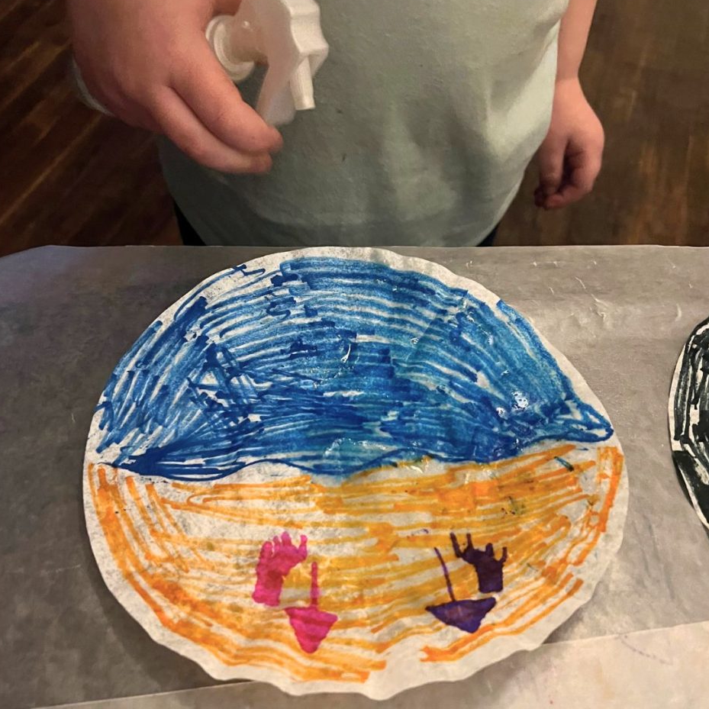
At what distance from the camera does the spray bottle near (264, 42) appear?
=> 54.2cm
